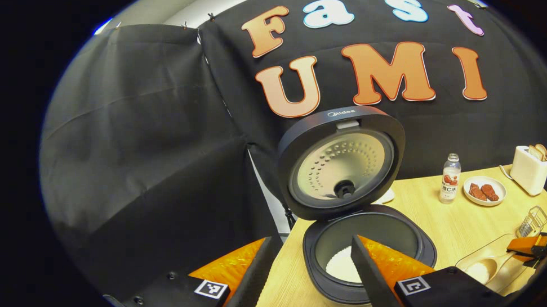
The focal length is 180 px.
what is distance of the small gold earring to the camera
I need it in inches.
not in frame
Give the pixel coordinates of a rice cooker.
(339, 238)
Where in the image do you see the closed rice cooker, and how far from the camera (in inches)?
not in this picture
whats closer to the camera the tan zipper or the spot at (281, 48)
not found
